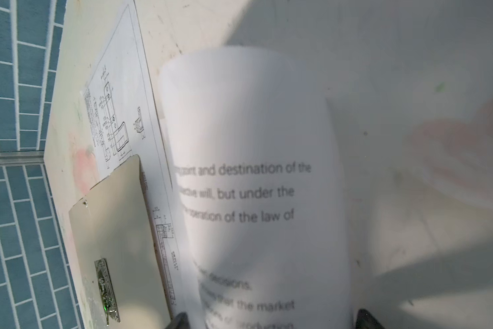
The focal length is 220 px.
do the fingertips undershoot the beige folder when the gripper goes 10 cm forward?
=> yes
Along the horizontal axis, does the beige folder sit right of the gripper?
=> no
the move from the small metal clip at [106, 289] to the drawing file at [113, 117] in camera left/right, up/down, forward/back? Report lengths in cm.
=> 8.8 cm right, then 23.3 cm up, then 11.1 cm back
